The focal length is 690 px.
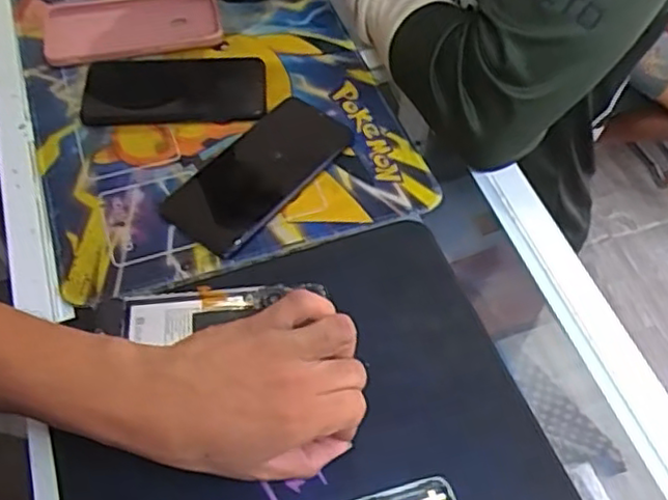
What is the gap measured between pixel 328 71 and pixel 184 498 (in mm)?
390

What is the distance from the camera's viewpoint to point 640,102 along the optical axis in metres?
1.67

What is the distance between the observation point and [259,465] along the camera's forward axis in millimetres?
388

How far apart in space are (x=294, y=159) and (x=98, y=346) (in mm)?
240

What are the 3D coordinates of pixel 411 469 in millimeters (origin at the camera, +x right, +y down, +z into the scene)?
(48, 136, 428)

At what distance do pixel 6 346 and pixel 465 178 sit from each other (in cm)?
58.5

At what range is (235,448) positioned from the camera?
36.9 cm

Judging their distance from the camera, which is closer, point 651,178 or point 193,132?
point 193,132

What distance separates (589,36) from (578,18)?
15 mm

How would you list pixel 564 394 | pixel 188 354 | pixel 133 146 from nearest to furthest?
pixel 188 354 < pixel 133 146 < pixel 564 394

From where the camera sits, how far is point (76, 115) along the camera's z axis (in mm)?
575

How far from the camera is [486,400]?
1.497ft

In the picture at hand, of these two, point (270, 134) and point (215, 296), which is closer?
point (215, 296)

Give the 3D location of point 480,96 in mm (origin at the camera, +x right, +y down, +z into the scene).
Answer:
(112, -117, 528)

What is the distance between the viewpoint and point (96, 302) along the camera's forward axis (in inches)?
18.95

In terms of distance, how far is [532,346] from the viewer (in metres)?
1.60

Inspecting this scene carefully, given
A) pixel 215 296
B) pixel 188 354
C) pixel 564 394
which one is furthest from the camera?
pixel 564 394

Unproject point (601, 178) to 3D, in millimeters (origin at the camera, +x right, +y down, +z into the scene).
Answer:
(768, -204, 1988)

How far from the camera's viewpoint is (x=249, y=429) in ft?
1.20

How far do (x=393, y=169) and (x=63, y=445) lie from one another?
0.32 meters

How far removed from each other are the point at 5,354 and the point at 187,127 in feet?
0.87

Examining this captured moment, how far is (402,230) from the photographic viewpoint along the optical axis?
531 millimetres
